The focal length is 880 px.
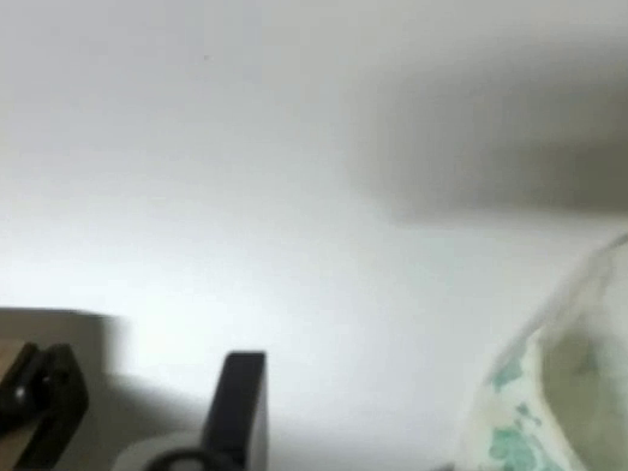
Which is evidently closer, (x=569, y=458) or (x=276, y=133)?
(x=569, y=458)

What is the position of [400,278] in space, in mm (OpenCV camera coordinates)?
(25, 12, 250)

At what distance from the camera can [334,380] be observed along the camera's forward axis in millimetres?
258

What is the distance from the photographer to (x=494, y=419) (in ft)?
0.787

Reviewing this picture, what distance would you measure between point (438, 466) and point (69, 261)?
126mm

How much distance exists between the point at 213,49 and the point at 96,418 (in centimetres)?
11.8

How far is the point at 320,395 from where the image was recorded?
25.9cm

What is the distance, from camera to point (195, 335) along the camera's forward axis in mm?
263

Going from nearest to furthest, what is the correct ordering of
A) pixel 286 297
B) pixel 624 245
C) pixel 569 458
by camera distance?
pixel 569 458, pixel 624 245, pixel 286 297

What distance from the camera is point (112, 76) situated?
0.254 metres

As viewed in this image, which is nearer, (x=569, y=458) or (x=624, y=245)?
(x=569, y=458)

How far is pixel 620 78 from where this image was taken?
23.1 cm

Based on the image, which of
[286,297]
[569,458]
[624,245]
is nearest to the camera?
[569,458]

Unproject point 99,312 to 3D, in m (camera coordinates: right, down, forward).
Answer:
(-0.065, 0.024, 0.267)

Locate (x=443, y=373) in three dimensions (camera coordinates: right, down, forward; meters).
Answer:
(0.038, 0.040, 0.252)

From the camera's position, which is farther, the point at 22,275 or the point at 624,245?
the point at 22,275

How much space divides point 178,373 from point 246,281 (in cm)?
3.6

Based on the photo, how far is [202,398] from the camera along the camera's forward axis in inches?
10.47

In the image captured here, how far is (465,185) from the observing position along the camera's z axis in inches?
9.55

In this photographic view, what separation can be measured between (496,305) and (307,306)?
0.177ft

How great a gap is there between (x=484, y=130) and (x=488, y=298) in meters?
0.047

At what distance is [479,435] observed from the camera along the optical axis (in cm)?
24.5

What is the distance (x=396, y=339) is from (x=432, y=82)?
0.239 feet
